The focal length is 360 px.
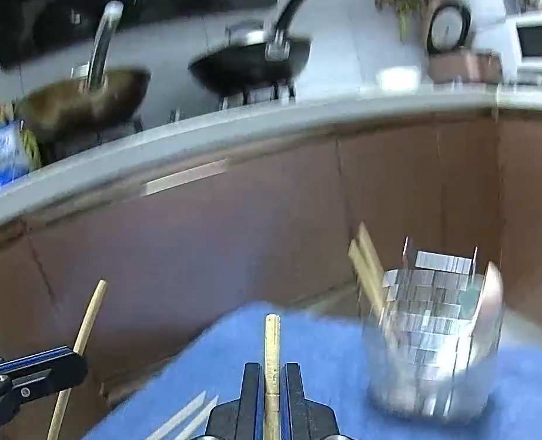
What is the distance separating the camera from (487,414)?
301 mm

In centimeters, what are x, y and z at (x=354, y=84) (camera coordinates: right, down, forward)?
(32.0, -53.9, 133.2)

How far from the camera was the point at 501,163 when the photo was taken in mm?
924

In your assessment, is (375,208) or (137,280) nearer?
(137,280)

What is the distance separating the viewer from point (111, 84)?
639mm

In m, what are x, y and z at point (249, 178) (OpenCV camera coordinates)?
(-0.036, -0.071, 0.616)

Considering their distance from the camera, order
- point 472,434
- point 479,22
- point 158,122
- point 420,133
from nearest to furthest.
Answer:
point 472,434
point 420,133
point 158,122
point 479,22

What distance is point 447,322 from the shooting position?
1.040 feet

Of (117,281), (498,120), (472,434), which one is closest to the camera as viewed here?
(472,434)

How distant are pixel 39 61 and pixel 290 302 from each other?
1.01 meters

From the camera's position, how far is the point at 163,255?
0.57 meters

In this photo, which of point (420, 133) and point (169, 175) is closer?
point (169, 175)

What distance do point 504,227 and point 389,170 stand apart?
0.54 metres

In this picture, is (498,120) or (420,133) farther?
(498,120)

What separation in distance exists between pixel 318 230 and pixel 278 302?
16.0cm

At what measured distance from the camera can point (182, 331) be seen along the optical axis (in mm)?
610

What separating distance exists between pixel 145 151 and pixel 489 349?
51.7 cm

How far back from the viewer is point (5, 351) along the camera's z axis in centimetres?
46.6

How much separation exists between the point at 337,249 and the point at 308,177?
0.16 meters

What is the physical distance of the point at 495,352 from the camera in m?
0.28

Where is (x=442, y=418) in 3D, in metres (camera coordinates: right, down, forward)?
(0.185, 0.203, 0.310)

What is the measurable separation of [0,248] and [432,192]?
893mm

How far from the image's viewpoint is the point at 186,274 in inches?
23.48
